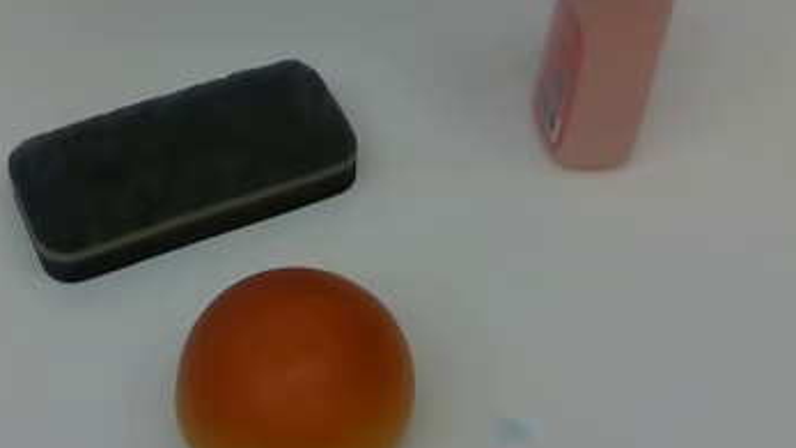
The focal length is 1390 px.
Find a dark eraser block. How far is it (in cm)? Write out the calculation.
Position in the image: (182, 166)
Edges: (24, 220), (341, 113)
Apparent span = sqrt((341 - 24)**2 + (220 - 113)**2) = 335 px
Physical span ~ 11.3 cm
Depth = focal length * physical span / apparent span = 1390 * 11.3 / 335 = 46.9 cm
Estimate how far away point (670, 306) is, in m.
0.450
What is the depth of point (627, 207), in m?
0.475
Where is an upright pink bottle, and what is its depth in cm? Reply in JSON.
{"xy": [613, 5], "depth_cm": 41.8}
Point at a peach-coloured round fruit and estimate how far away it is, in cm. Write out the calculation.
Position in the image: (297, 384)
Edges: (177, 373), (414, 402)
Apparent span = sqrt((414 - 177)**2 + (402 - 373)**2) = 239 px
Physical span ~ 6.8 cm
Depth = focal length * physical span / apparent span = 1390 * 6.8 / 239 = 39.5 cm
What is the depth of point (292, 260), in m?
0.457
